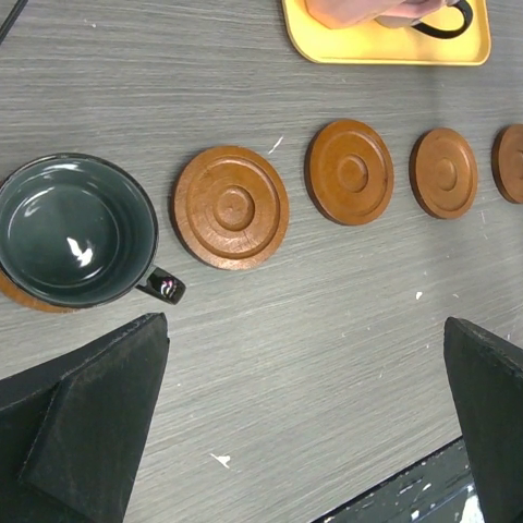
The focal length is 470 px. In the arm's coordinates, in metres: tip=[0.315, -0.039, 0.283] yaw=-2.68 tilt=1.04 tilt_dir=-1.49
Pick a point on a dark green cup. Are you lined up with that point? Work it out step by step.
Dark green cup: pixel (72, 229)
Where the gripper would land if it went straight down: (127, 302)
Error right in the image: about -0.043 m
Error up in the image: about 0.054 m
Image right, in the arm's axes = (cos(yaw), sin(yaw)) = (cos(-2.68), sin(-2.68)) = (-0.895, -0.445)
Image up, in the arm's axes = (-sin(yaw), cos(yaw)) = (0.445, -0.895)
Move = error right * image right + error up * image up = -0.043 * (-0.895, -0.445) + 0.054 * (0.445, -0.895) = (0.063, -0.029) m
Target = tip + move = (0.315, -0.039) + (0.063, -0.029) = (0.378, -0.068) m
Distance to move = sqrt(0.063^2 + (-0.029)^2) = 0.069 m
Lined up (within 0.02 m)? 0.069 >= 0.02, so no
